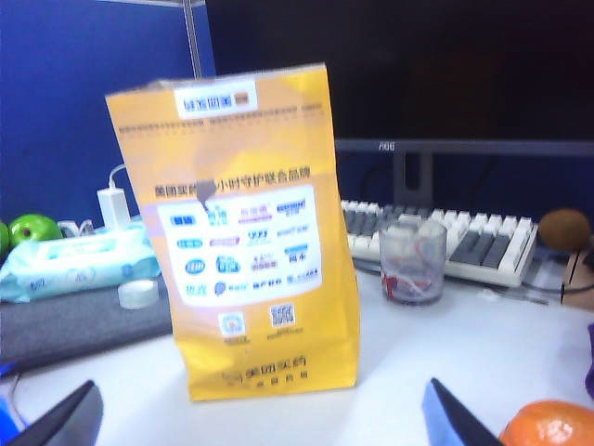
**Question:** Measure the straight-line distance from the orange at (548, 423) to the white table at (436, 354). I need it in mm.
**Answer:** The distance is about 179 millimetres.

